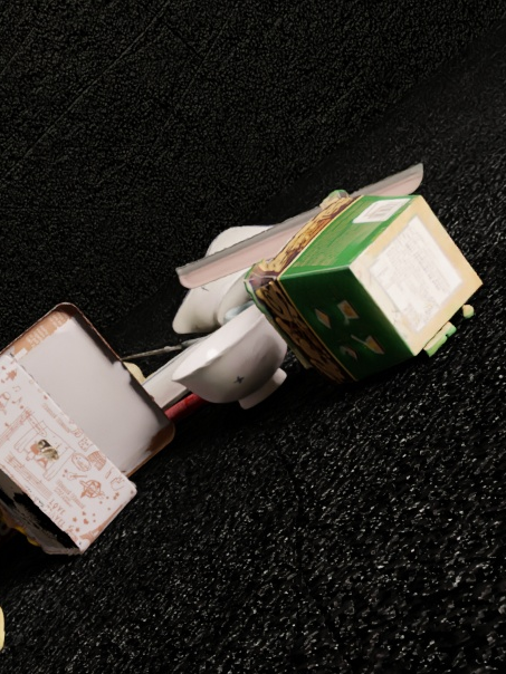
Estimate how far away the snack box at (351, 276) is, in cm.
72.1
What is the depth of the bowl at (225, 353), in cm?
92.3
